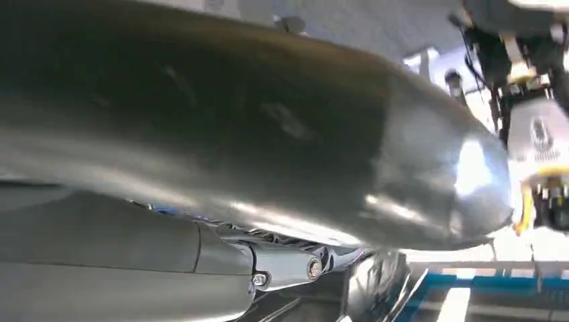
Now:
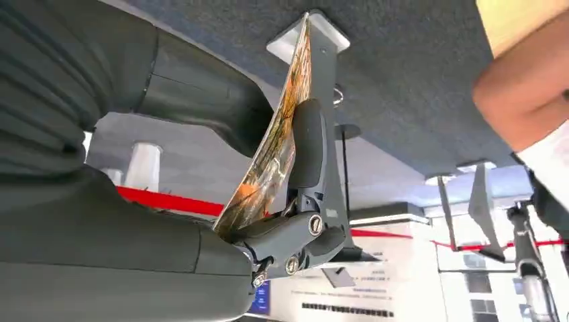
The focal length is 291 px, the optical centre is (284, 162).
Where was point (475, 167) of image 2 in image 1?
[419, 58]
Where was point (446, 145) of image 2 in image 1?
[391, 33]
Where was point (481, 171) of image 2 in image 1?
[425, 60]
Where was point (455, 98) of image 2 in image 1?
out of view
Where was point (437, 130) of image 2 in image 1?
[381, 15]
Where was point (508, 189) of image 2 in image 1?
hidden
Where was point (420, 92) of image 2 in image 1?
out of view
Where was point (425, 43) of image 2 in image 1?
out of view
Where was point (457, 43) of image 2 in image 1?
out of view
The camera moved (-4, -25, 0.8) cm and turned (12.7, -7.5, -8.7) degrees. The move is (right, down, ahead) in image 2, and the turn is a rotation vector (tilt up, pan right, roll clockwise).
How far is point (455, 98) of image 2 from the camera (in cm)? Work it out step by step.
In image 1: out of view, so can't triangulate
Depth ≈ 194.7 cm
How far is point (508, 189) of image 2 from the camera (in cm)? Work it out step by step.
In image 1: hidden, so can't triangulate
Depth ≈ 427.8 cm
